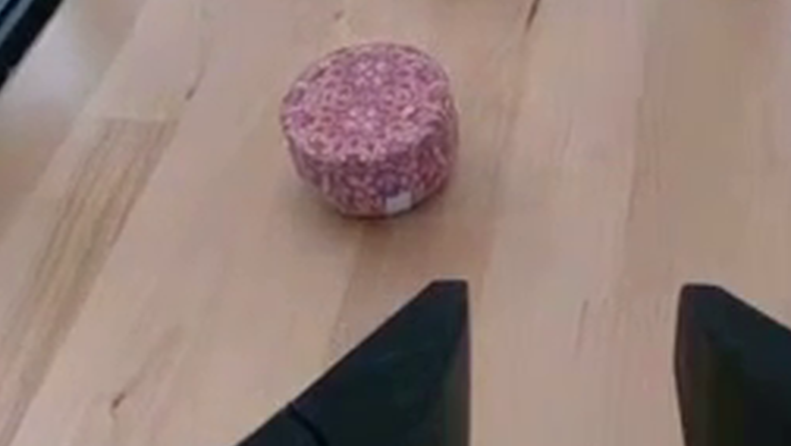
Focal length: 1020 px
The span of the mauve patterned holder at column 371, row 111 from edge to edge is 61 mm.
